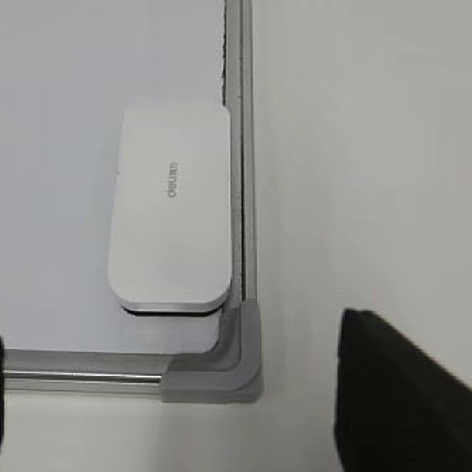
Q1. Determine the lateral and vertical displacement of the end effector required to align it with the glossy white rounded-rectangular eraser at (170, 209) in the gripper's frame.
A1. Right by 0.7 centimetres / down by 8.8 centimetres

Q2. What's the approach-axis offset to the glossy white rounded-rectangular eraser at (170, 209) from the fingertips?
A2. 26.2 centimetres

